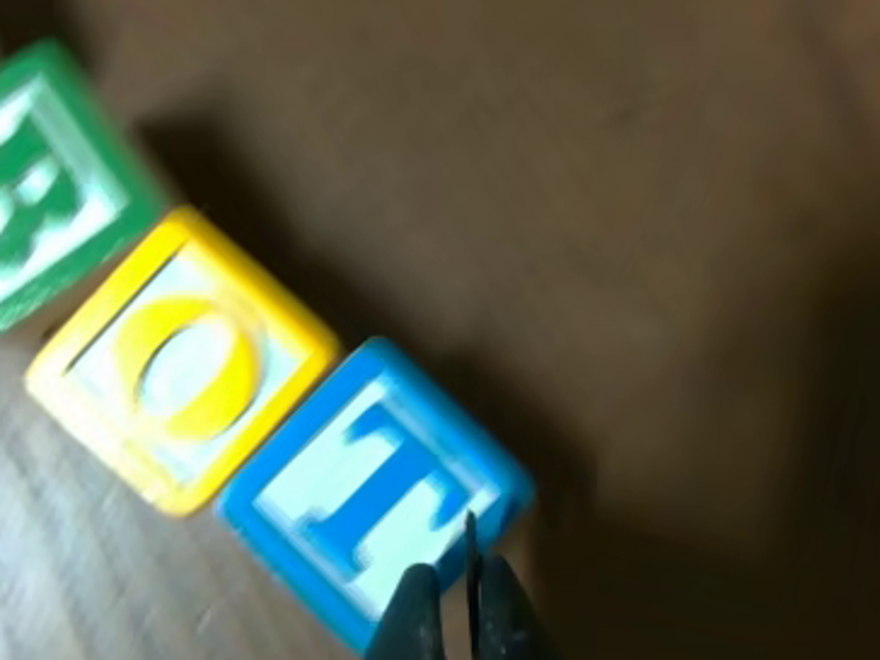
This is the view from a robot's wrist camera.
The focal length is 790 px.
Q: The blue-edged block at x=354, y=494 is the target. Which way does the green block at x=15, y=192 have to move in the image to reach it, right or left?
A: Right
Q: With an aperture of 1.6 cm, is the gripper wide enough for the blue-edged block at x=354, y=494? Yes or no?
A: No
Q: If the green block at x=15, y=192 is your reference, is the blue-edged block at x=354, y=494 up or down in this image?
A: Down
